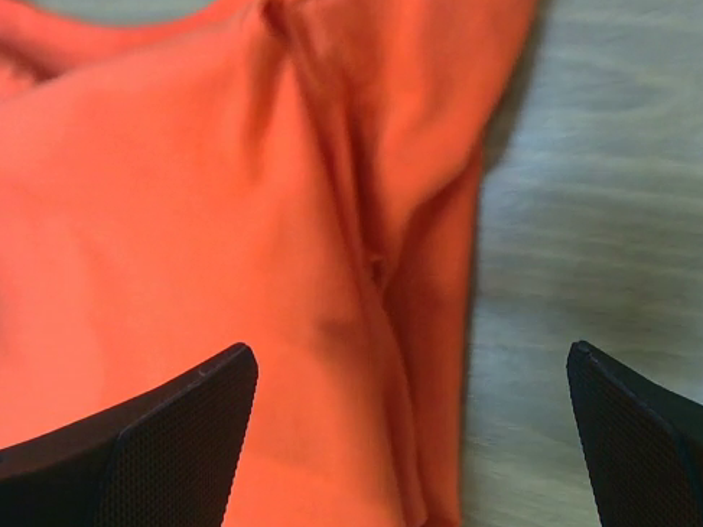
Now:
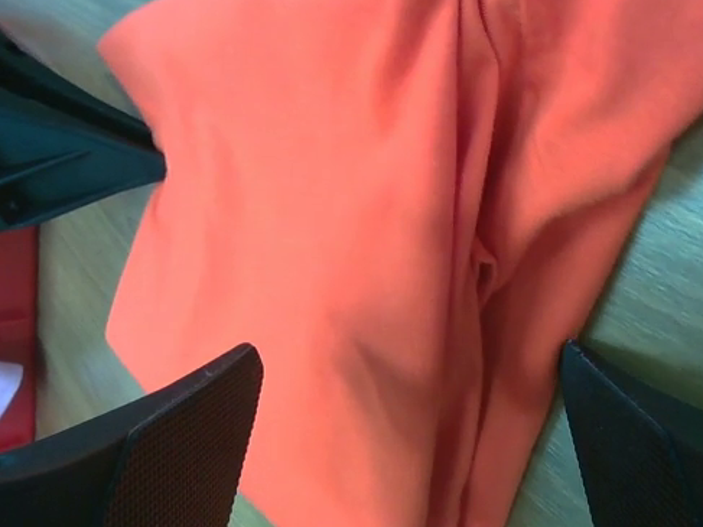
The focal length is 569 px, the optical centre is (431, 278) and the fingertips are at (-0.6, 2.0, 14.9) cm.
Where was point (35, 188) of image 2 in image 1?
out of view
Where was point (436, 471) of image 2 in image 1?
[393, 444]
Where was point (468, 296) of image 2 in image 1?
[370, 291]
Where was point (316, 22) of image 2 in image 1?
[170, 102]
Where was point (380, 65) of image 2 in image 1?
[241, 126]
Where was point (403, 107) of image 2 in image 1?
[272, 153]
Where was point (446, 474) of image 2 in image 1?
[401, 447]
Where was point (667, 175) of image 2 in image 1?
[488, 153]
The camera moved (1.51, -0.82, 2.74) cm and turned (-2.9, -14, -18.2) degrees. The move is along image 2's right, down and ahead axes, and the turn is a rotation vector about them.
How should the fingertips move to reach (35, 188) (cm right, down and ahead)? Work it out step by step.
Match in image 1: out of view, so can't triangulate
Depth by eye ≈ 26.0 cm
Right of the camera ≈ -18.4 cm
Down from the camera ≈ -4.2 cm
Offset = (right, down, depth) − fingertips = (-18.4, -4.2, 26.0) − (-0.6, 2.0, 14.9) = (-17.8, -6.2, 11.1) cm
Between the fingers? no
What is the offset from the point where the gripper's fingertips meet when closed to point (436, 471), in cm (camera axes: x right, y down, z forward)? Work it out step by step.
Match in image 1: (393, 444)
Lens distortion: small
Without the rotation = (393, 444) rotated by (2.9, 14, 18.2) degrees = (485, 416)
Disparity in y = 416 − 471 = -55 px
Pixels from centre = 416 − 278 = 138 px
Depth = (focal length × move down − pixels from centre × move ahead) ÷ disparity = (569 × (-0.82) − 138 × 2.74) ÷ (-55) = (-466.58 − 378.12) ÷ (-55) = -844.7 ÷ (-55) = 15.4 cm
Right of the camera = (x − centre x) × depth ÷ focal length = (436 − 431) × 15.4 ÷ 569 = 0.1 cm
Down from the camera = (y − centre y) × depth ÷ focal length = (471 − 278) × 15.4 ÷ 569 = 5.2 cm
Offset = (right, down, depth) − fingertips = (0.1, 5.2, 15.4) − (-0.6, 2.0, 14.9) = (0.7, 3.2, 0.5) cm
Between the fingers? no
